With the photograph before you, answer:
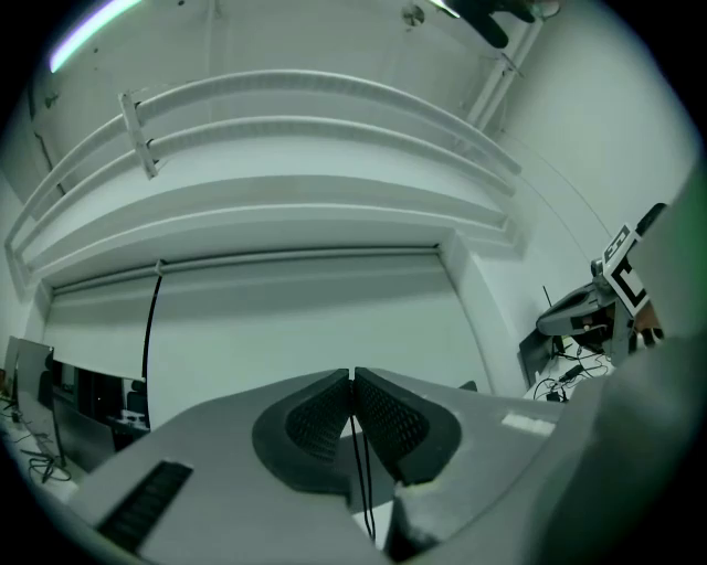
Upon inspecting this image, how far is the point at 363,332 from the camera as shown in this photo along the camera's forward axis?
0.74 meters

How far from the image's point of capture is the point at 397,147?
662mm

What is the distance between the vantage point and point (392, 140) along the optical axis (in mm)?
631

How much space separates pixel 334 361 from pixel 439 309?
0.65 metres

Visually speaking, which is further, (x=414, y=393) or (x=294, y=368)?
(x=294, y=368)

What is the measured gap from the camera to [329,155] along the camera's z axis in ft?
2.89

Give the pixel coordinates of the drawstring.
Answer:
(361, 469)

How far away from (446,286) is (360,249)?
60.7cm

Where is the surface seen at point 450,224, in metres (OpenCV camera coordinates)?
(0.661, -0.409, 1.007)

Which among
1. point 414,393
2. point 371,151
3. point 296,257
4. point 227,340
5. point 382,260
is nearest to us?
point 414,393

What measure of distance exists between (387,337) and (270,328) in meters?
0.52

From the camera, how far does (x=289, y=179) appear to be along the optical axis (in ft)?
2.33

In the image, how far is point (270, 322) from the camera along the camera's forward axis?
661 millimetres

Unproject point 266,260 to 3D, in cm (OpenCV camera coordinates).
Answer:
(-44.0, -12.1, 79.7)

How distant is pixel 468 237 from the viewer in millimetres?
1010

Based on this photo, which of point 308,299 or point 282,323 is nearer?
point 282,323

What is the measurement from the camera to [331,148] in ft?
3.10

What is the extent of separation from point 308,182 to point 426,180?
83.4 centimetres
